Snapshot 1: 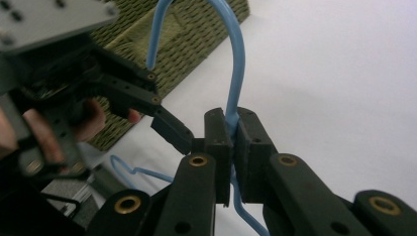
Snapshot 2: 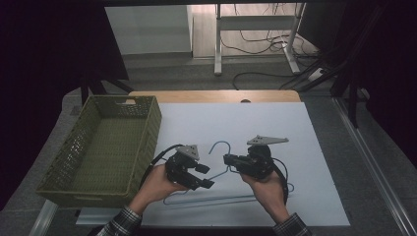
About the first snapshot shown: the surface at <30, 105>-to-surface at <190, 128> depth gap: 17.1 cm
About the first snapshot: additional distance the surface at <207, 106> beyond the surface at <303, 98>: 5.6 cm
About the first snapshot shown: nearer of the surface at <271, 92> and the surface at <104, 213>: The surface at <104, 213>
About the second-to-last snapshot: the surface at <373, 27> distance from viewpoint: 29.4 cm
